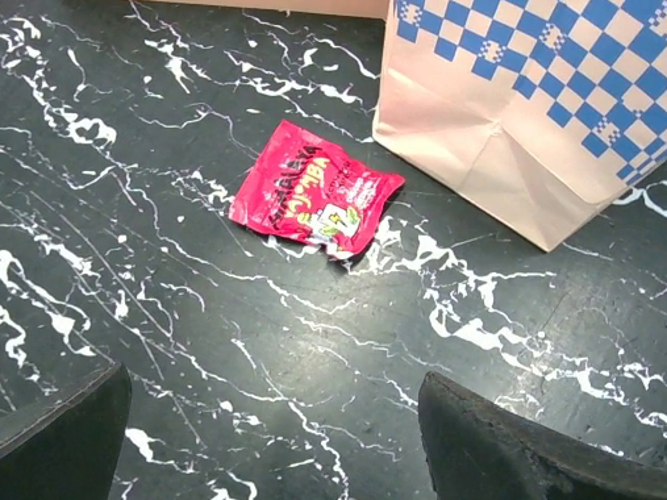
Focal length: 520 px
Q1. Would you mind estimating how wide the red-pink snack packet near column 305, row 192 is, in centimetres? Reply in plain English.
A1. Edge to edge, the red-pink snack packet near column 305, row 192 spans 10.3 centimetres.

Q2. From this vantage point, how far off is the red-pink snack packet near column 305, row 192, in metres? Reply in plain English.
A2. The red-pink snack packet near column 305, row 192 sits 0.374 metres from the camera.

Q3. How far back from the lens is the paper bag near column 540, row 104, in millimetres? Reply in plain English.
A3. The estimated depth of the paper bag near column 540, row 104 from the camera is 263 millimetres.

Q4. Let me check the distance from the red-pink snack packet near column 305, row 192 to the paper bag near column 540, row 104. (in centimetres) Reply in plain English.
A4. Going straight from the red-pink snack packet near column 305, row 192 to the paper bag near column 540, row 104 covers 16.1 centimetres.

